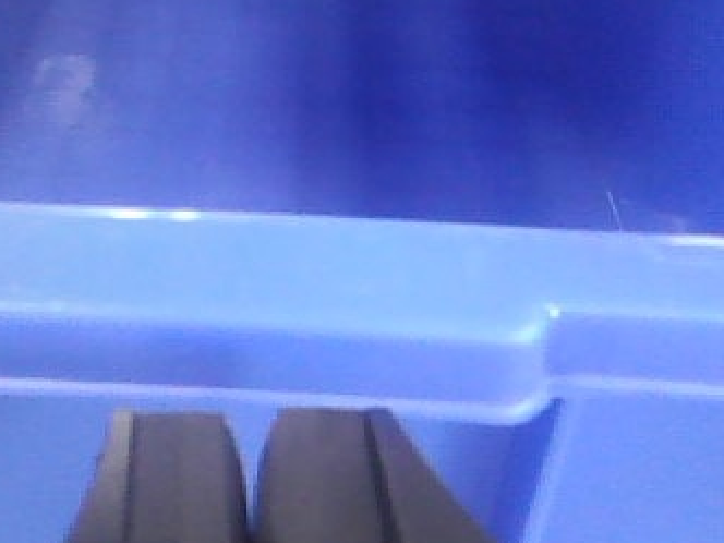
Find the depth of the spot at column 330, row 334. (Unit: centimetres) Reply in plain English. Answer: I'd estimate 13.6 centimeters.
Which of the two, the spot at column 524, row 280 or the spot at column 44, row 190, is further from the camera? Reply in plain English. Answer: The spot at column 44, row 190 is the farther one.
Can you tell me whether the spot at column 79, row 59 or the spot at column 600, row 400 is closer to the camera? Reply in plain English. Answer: The spot at column 600, row 400, by the look of it.
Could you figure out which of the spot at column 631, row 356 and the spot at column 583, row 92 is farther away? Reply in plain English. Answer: The spot at column 583, row 92 is the more distant one.
